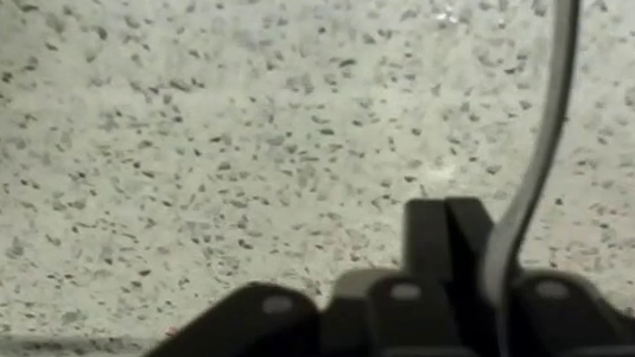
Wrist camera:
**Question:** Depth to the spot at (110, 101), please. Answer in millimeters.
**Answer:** That's 244mm.

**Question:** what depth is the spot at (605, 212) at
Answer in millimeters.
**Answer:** It's about 262mm away.

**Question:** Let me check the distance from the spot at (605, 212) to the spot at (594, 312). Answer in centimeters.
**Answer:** approx 14.4cm

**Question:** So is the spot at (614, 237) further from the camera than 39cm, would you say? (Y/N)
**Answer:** N

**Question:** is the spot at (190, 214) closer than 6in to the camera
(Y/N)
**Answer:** N

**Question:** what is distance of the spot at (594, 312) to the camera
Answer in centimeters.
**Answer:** 12.6cm, roughly.

